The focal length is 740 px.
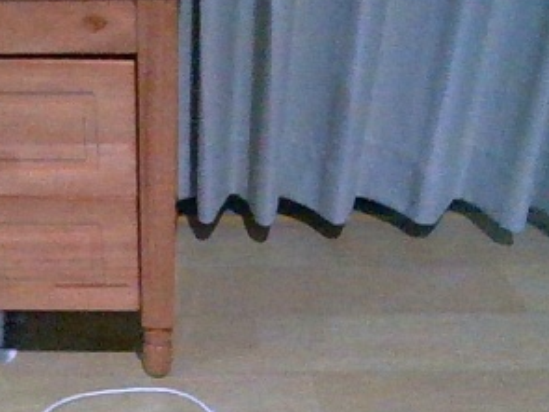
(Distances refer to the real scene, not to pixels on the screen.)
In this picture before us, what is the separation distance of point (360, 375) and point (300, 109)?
0.398m

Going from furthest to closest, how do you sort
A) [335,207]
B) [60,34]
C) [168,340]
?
[335,207]
[168,340]
[60,34]

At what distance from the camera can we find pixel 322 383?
3.111ft

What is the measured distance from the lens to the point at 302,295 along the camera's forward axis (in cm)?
111.3

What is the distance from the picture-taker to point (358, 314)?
1.083 m

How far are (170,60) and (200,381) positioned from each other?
41.7 centimetres

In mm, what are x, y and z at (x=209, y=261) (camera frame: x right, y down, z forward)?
(-106, 90, 1183)

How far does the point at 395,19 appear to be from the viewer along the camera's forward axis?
1075 millimetres

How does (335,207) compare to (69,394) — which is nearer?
(69,394)

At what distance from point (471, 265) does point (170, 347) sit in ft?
1.795

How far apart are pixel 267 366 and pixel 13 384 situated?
32.7cm

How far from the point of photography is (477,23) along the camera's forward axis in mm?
1073

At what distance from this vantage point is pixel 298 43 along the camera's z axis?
1.060 metres

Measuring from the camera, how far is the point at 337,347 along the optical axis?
1.011m

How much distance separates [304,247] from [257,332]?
249mm

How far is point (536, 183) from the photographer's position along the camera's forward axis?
1245mm

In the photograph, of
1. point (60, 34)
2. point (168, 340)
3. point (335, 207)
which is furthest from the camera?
point (335, 207)

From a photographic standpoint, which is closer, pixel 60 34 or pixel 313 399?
pixel 60 34

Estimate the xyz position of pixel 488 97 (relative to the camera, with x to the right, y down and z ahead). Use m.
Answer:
(0.313, -0.158, 1.155)

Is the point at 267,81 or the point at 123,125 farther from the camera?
the point at 267,81

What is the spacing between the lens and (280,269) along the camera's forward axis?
117.9 centimetres

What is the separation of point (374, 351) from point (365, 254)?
0.248m

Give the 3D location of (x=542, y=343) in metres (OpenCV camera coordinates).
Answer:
(0.362, 0.189, 1.048)
